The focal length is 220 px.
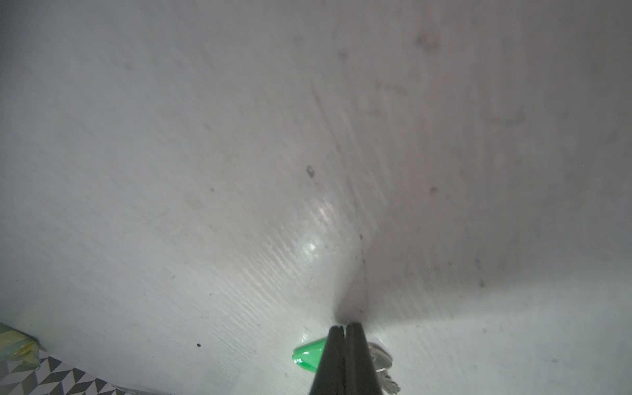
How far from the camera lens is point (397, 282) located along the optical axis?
0.229 feet

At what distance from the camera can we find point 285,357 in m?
0.131

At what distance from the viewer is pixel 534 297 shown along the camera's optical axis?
0.063 metres

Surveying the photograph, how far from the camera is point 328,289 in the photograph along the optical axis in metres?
0.080

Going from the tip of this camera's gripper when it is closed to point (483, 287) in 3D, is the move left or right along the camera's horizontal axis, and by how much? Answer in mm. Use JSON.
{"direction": "right", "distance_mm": 43}

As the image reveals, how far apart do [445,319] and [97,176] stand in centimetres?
12.3

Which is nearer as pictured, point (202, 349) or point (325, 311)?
point (325, 311)

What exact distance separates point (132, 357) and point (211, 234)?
27.7 centimetres

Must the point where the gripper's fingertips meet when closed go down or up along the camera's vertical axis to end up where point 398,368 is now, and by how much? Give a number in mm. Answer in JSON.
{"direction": "down", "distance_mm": 24}

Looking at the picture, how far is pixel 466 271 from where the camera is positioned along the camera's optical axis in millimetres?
62

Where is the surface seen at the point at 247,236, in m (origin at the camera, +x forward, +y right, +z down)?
(0.073, -0.028, 0.009)

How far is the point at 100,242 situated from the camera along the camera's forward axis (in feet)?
0.314

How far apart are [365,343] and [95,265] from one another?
0.451 feet

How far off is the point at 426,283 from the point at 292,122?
57mm

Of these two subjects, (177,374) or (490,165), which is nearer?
(490,165)

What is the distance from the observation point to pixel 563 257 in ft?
0.174

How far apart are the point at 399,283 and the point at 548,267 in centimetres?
3.7

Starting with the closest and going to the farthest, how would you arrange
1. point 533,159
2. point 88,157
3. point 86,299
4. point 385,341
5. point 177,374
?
point 533,159, point 88,157, point 385,341, point 86,299, point 177,374

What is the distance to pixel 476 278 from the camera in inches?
2.46

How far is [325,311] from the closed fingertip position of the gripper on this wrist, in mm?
14

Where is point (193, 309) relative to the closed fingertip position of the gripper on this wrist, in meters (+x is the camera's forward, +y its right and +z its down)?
(0.024, -0.077, 0.001)

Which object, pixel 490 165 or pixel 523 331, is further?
pixel 523 331

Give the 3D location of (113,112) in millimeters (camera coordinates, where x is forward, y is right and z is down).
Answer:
(55, -55, -22)

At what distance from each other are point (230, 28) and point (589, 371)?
14.5 cm

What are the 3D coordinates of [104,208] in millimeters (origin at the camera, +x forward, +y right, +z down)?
(80, -84, 1)

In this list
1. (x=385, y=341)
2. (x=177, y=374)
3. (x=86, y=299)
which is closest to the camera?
(x=385, y=341)

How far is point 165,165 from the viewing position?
61 millimetres
